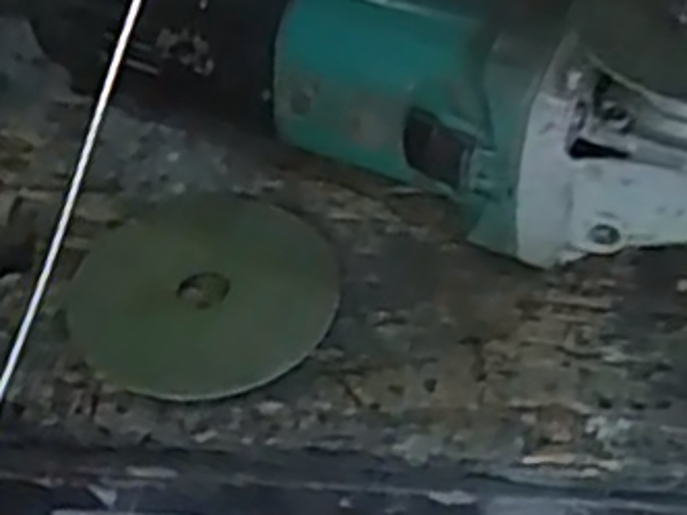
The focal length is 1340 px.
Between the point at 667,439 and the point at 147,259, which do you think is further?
the point at 147,259

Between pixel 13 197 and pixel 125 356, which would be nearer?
pixel 125 356

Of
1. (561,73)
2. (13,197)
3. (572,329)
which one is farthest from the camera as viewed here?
(13,197)

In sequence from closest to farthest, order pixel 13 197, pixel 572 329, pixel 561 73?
pixel 561 73, pixel 572 329, pixel 13 197

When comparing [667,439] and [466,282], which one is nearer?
[667,439]

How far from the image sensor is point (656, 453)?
1.219 ft

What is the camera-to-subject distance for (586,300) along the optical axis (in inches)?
15.95

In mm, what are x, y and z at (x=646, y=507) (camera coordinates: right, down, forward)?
(85, 70, 380)

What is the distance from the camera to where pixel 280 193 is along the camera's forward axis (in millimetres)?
438

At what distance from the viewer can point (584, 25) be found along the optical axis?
36.2 centimetres

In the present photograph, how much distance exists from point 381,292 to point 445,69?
0.241 feet

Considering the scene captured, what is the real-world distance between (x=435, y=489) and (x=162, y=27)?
0.167 meters

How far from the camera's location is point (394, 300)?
16.03 inches

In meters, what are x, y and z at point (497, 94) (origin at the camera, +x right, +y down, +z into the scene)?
(0.042, -0.045, 0.366)

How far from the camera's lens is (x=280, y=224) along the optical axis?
430 mm

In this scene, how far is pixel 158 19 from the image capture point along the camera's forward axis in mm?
422

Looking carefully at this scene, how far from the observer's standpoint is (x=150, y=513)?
0.404 metres

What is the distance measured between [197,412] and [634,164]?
0.140m

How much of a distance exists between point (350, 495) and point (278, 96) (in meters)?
0.124

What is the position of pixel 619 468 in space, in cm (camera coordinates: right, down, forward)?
(7.6, 5.8, 37.4)

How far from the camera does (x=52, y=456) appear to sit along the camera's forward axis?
0.393 metres

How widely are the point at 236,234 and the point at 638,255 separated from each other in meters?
0.125

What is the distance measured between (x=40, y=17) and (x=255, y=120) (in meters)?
0.082
